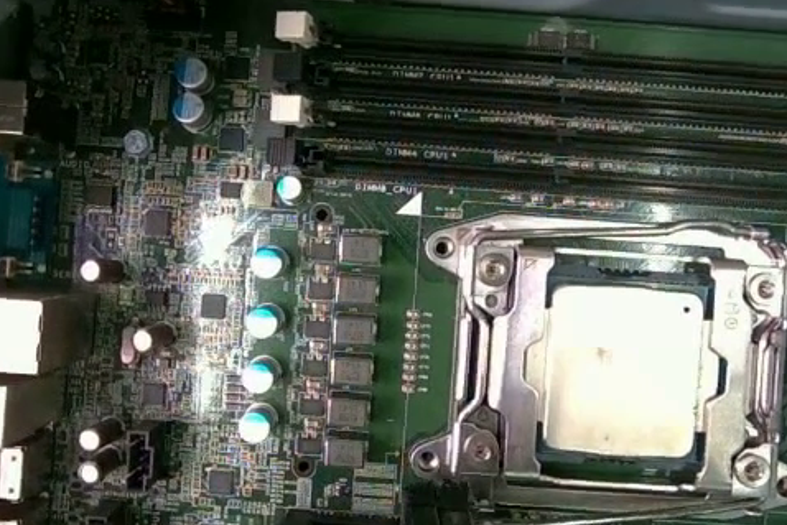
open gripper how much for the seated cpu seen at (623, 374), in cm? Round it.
4
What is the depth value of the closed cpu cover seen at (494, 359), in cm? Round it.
16
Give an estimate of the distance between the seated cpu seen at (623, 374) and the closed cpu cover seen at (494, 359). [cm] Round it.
3
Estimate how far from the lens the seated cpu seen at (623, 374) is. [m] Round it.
0.16
